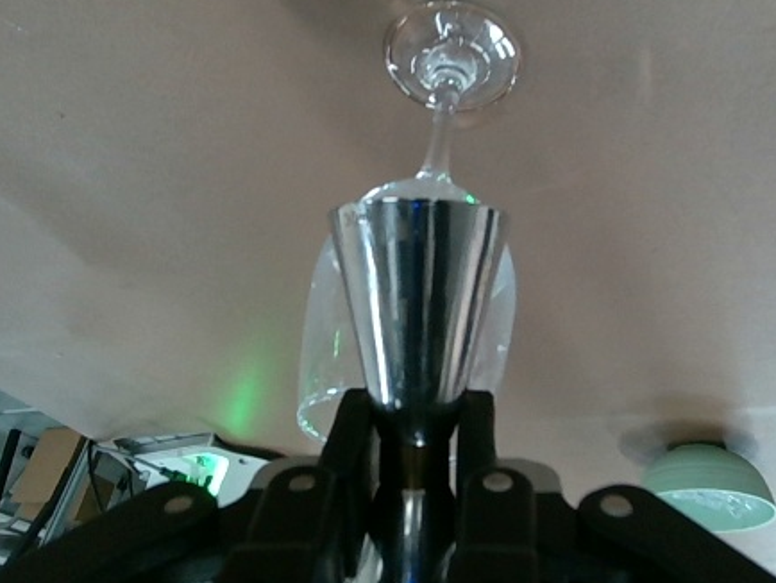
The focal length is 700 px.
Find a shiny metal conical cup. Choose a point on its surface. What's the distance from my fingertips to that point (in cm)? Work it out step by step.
Where the fingertips would meet: pixel (416, 457), depth ≈ 16.4 cm
Shiny metal conical cup: pixel (415, 258), depth ≈ 14.0 cm
Ahead = object depth - fingertip depth = 14.0 - 16.4 = -2.4 cm
Right of the fingertips ≈ 0.1 cm
Down from the fingertips ≈ -5.0 cm
Total distance = sqrt(ahead^2 + right^2 + down^2) = sqrt((-2.4)^2 + 0.1^2 + (-5.0)^2) = 5.5 cm
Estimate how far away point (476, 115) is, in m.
0.380
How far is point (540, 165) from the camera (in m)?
0.407
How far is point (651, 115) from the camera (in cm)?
36.8
